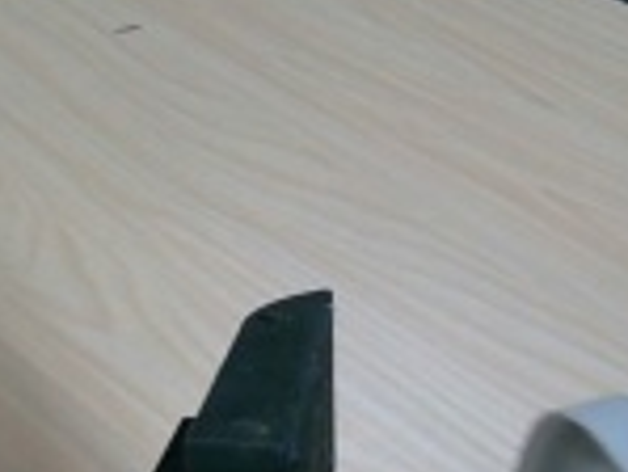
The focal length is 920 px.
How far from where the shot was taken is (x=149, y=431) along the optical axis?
351 millimetres

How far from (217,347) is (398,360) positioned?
7.4cm

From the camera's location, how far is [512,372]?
35.3cm

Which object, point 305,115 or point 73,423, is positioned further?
point 305,115

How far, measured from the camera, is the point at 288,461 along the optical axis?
7.2 cm

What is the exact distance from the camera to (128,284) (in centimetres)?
40.8

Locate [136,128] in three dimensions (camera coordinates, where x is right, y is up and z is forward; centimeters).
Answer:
(-8.9, 5.4, 48.7)

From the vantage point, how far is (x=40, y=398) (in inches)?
14.46

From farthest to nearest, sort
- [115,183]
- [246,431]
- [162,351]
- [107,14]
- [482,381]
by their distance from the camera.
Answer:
[107,14]
[115,183]
[162,351]
[482,381]
[246,431]

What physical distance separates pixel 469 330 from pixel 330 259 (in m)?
0.07

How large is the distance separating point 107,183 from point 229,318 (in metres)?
0.11

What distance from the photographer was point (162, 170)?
1.514 ft

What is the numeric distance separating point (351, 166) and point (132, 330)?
0.14 m

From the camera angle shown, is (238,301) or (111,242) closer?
(238,301)

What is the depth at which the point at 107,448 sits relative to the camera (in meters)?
0.35

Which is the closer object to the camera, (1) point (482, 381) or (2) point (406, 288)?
(1) point (482, 381)

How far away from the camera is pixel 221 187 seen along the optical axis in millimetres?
449

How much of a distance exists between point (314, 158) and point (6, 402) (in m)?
0.18

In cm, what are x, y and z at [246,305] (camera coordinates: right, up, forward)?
(-2.8, -3.0, 39.2)

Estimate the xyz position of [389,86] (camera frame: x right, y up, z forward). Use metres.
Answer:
(0.042, 0.079, 0.497)

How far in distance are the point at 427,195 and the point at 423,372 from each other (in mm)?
105

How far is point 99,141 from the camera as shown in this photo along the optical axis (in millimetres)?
482

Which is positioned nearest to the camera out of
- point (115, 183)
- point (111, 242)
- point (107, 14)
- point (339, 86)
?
point (111, 242)
